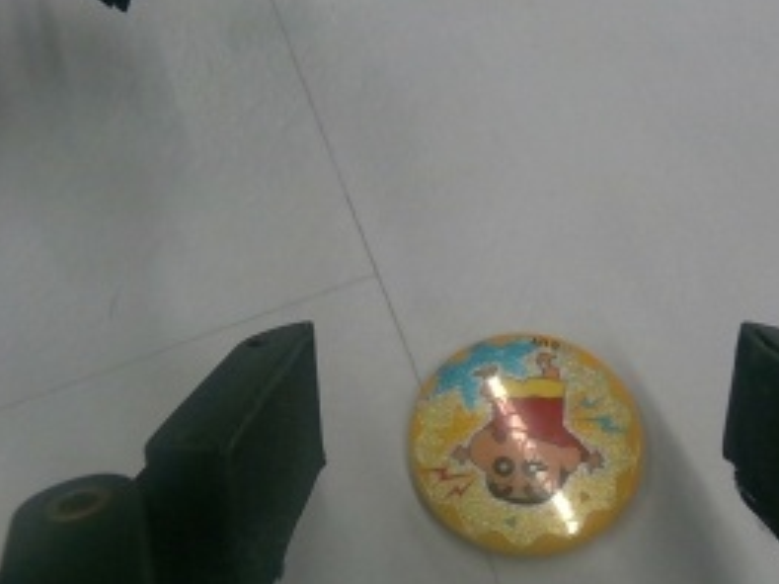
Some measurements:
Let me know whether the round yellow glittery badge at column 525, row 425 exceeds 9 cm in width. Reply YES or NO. NO.
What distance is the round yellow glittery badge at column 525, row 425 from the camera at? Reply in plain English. The camera is separated from the round yellow glittery badge at column 525, row 425 by 12.0 cm.
